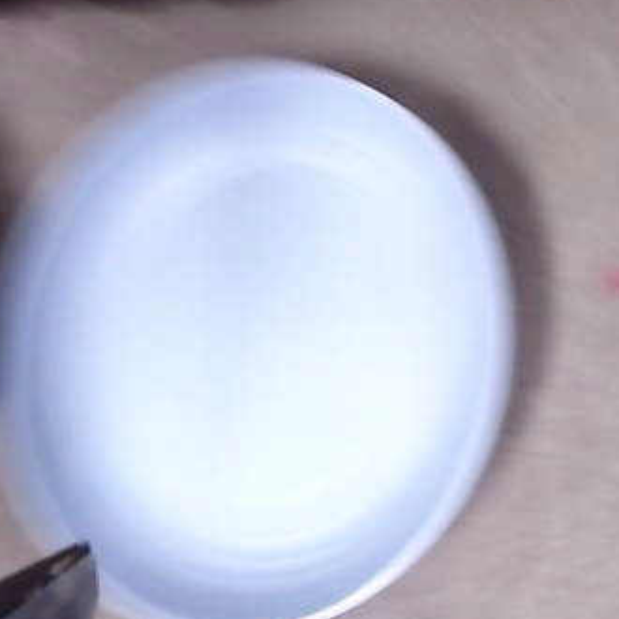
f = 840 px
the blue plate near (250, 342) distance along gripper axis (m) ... 0.205
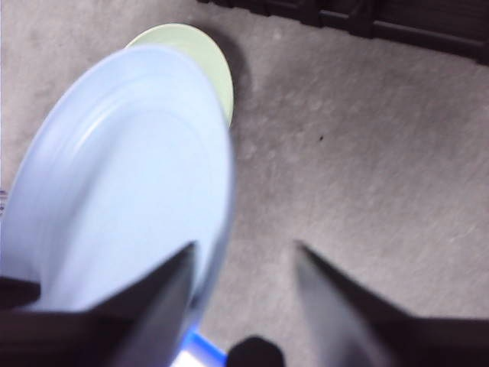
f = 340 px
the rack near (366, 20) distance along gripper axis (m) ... 0.240
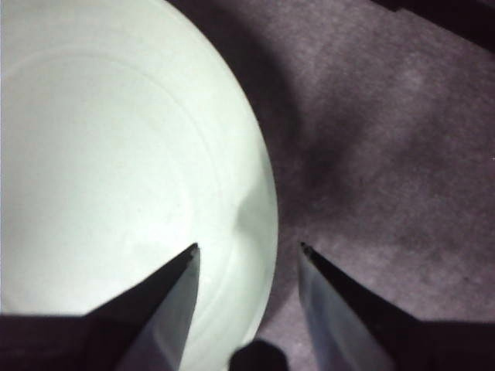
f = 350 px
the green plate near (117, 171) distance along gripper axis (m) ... 0.054
